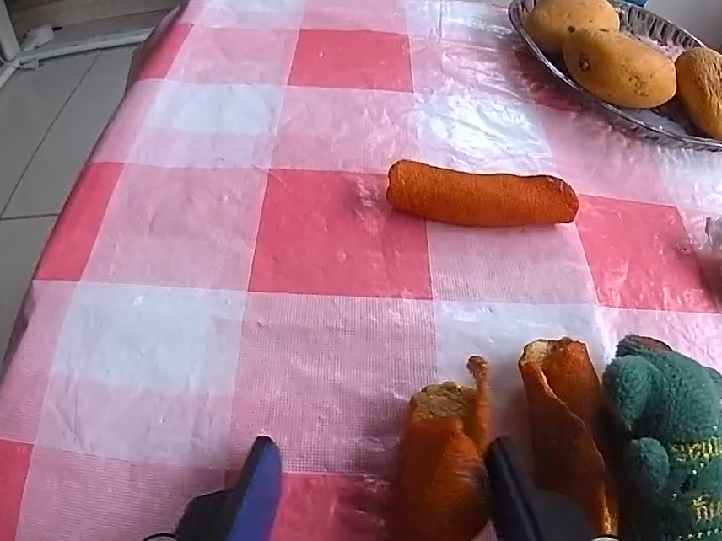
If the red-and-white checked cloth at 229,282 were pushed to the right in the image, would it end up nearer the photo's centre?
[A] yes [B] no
A
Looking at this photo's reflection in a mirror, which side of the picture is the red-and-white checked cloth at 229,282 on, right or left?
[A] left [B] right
B
